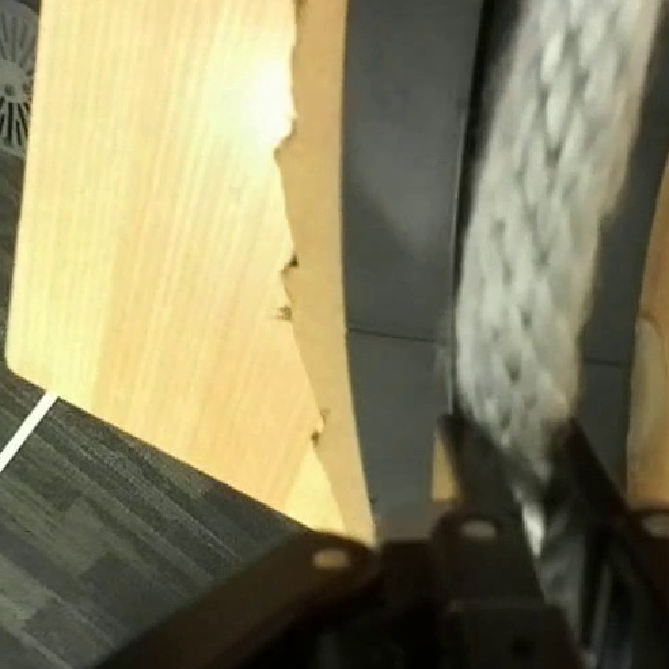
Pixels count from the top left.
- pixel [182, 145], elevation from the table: 0.0 centimetres
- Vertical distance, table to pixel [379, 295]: 7.6 centimetres
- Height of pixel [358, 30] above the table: 7.6 centimetres
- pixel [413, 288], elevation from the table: 7.6 centimetres
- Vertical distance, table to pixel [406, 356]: 7.7 centimetres
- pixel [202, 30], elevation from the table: 0.0 centimetres
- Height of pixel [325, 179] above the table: 5.9 centimetres
